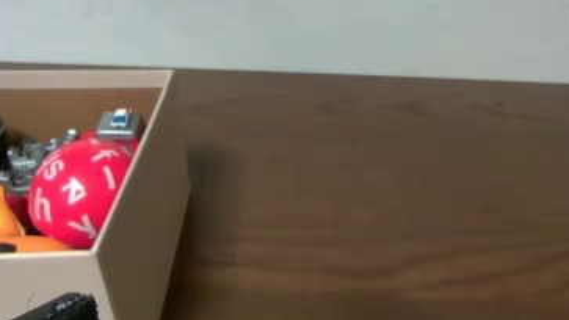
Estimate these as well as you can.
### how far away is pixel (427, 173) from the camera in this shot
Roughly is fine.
about 43cm

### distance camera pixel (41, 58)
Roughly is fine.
about 63cm

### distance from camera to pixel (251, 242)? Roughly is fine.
about 36cm

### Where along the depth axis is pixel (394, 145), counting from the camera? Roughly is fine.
about 47cm

